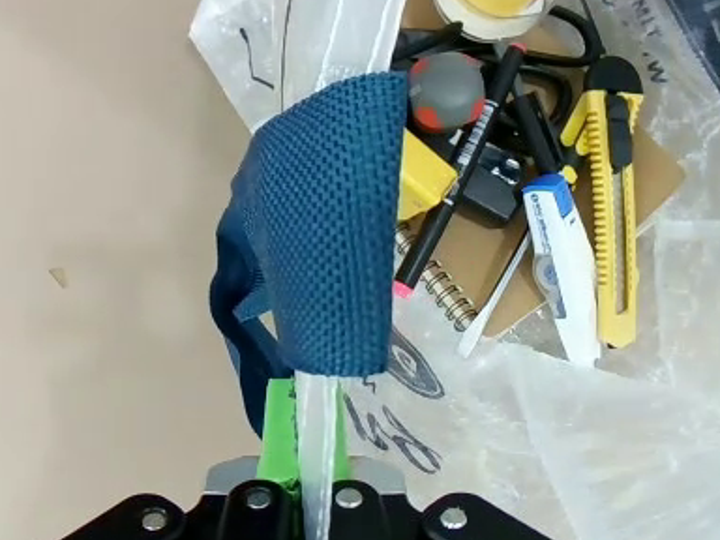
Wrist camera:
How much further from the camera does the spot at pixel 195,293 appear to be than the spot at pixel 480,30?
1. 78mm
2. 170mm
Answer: 1. 78mm
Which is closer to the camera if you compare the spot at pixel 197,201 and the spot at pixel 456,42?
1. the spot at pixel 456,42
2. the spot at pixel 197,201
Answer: 1. the spot at pixel 456,42
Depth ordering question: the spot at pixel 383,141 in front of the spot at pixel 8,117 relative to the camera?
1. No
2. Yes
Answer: 2. Yes
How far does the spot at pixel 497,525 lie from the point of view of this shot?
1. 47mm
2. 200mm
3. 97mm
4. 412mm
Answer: 3. 97mm
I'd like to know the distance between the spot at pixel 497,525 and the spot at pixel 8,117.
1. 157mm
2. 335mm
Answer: 2. 335mm
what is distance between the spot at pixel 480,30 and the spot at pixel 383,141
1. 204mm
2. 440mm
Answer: 1. 204mm
